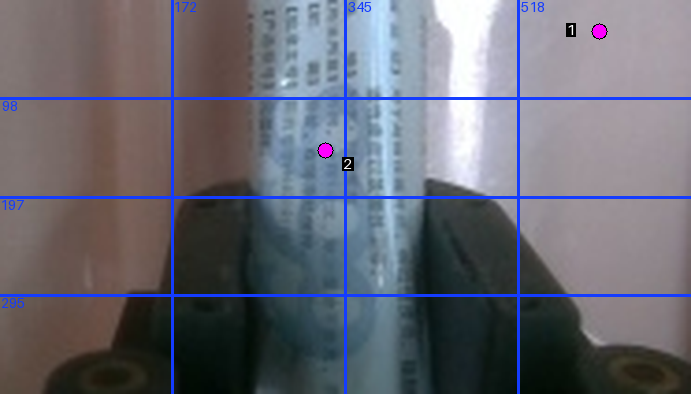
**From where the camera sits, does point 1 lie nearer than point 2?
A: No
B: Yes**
A

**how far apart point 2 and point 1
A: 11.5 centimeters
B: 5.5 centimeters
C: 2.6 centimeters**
A

